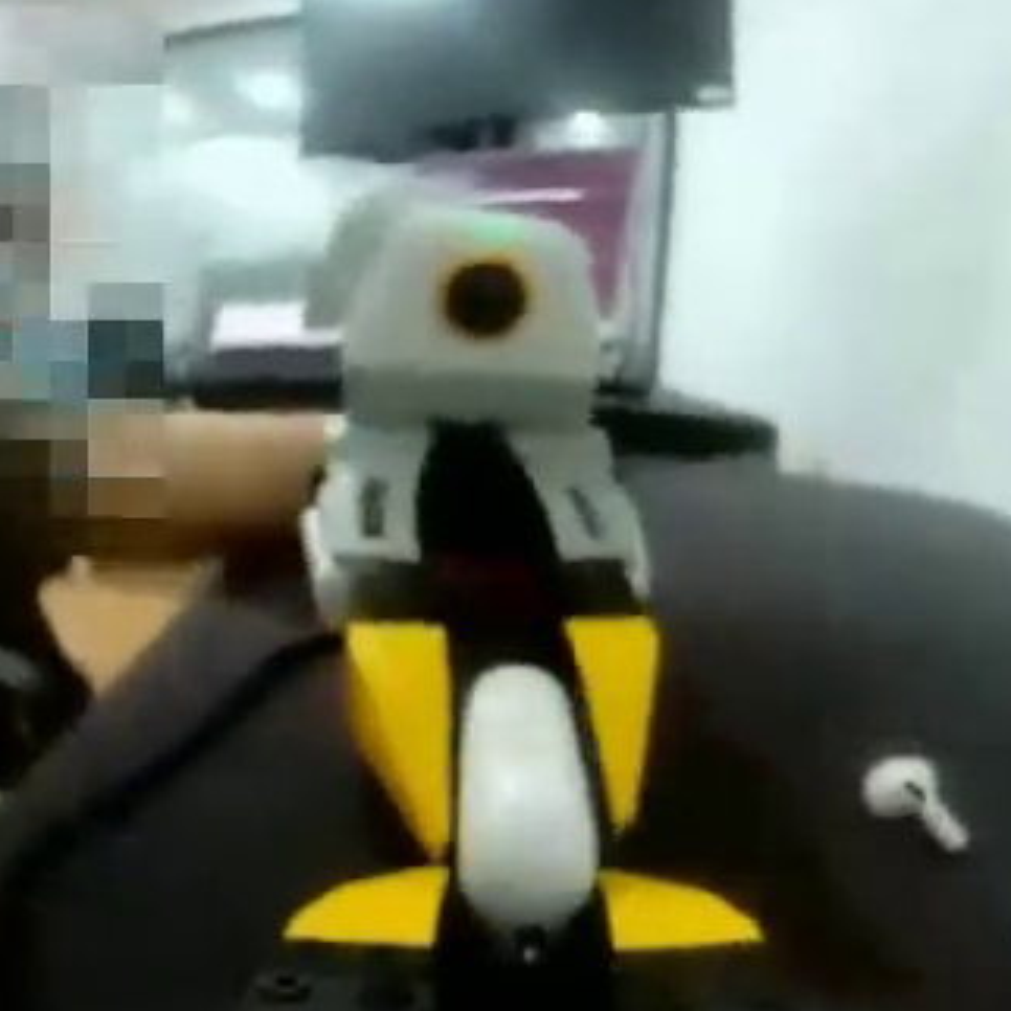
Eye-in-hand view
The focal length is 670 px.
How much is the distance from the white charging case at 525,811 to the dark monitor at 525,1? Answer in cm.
81.1 cm.
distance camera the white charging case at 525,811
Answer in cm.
9.6 cm.
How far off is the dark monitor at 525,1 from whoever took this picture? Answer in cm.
54.6 cm.
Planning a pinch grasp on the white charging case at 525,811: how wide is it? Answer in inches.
0.8 in.
